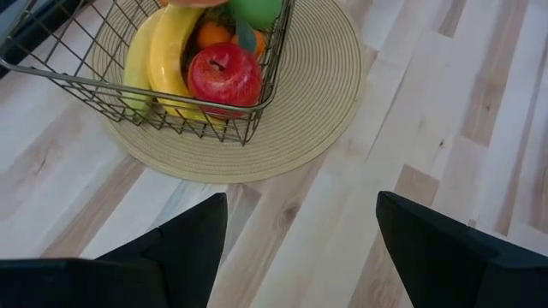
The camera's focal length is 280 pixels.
The side of the gripper that the green apple at (258, 12) is on is the left.
The side of the gripper that the curved yellow banana at (135, 68) is on is the left.
The side of the gripper that the red apple at (225, 82) is on is the left.
Only counting the approach direction, the curved yellow banana at (135, 68) is forward of the fingertip plane by 22.9cm.
In the wrist view, the vertical jog that puts the tool tip in line with the curved yellow banana at (135, 68) is 4.3cm up.
The forward distance from the fingertips along the gripper's axis to the green apple at (258, 12) is 29.3cm.
In this image, the depth of the red apple at (225, 82) is roughly 28.1cm.
In the gripper's camera frame, the direction toward the red apple at (225, 82) is up.
